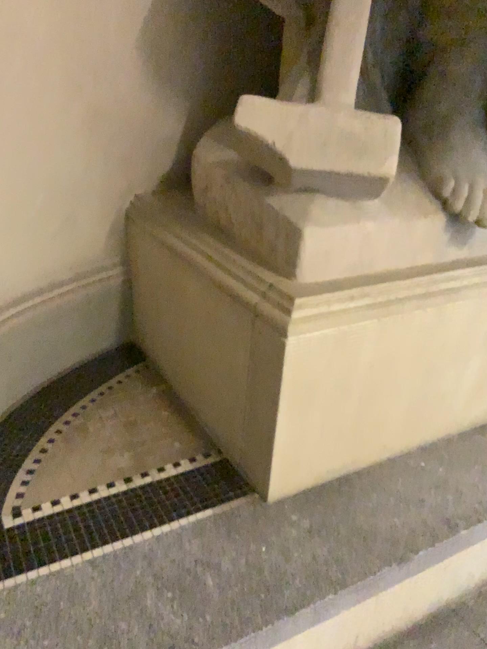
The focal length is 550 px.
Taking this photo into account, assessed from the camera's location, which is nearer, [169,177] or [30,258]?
[30,258]

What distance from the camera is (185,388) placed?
1.60m

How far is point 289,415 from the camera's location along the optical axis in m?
1.20

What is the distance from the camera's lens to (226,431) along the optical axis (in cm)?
141

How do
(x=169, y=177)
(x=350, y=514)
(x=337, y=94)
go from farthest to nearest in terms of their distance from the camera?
(x=169, y=177) → (x=350, y=514) → (x=337, y=94)

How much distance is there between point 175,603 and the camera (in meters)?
1.03

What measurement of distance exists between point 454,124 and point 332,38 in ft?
1.23

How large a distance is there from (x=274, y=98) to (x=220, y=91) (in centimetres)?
29

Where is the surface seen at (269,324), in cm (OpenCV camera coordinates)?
(5, 0, 114)

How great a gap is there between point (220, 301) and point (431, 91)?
2.44 feet

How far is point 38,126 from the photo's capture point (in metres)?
1.48

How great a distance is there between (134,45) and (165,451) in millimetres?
1201

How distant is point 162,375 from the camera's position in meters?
1.76

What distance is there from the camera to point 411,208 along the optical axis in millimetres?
1290

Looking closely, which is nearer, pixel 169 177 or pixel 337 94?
pixel 337 94

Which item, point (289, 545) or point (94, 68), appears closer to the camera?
point (289, 545)

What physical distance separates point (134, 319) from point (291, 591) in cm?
111

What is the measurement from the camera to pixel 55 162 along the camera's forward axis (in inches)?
61.3

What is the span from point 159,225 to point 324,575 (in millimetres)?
1045

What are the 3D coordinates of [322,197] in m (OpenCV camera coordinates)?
(0.17, -0.27, 1.20)

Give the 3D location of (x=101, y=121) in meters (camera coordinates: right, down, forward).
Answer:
(-0.43, -0.61, 1.65)

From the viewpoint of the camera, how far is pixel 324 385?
1221 millimetres

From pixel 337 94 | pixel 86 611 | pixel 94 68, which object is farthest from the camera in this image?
pixel 94 68
